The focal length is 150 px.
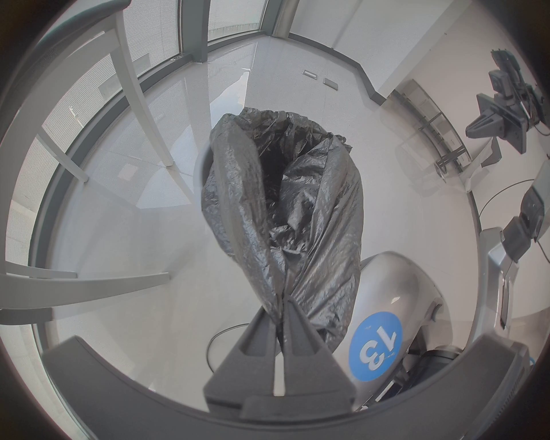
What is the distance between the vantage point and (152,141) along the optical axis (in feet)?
0.905

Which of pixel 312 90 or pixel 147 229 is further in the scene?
pixel 312 90

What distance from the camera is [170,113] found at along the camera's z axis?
1.402ft

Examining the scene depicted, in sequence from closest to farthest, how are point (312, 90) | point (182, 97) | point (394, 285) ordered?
point (394, 285) < point (182, 97) < point (312, 90)

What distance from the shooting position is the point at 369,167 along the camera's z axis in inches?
23.85

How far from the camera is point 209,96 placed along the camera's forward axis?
1.619 ft

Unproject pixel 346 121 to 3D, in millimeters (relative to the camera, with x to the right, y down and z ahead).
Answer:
(393, -551, 677)

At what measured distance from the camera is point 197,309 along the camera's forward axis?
30.2 cm

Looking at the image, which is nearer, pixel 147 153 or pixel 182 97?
pixel 147 153

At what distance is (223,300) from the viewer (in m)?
0.325

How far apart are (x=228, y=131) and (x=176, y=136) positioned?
0.462 metres

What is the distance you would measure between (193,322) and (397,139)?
1.537 meters

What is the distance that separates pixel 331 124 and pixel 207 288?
83.4 cm

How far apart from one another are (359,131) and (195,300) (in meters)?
1.037

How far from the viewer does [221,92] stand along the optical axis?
518 mm

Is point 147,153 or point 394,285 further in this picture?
point 147,153

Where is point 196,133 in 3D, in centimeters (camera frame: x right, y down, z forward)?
(-27.2, -30.6, 43.2)

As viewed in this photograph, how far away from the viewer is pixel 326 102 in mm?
690

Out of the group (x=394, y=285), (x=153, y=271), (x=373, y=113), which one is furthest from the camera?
(x=373, y=113)

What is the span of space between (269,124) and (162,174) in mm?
380

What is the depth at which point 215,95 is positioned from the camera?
505 mm

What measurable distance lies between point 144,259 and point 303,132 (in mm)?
455

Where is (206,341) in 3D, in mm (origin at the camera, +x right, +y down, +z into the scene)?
(-171, 299, 281)
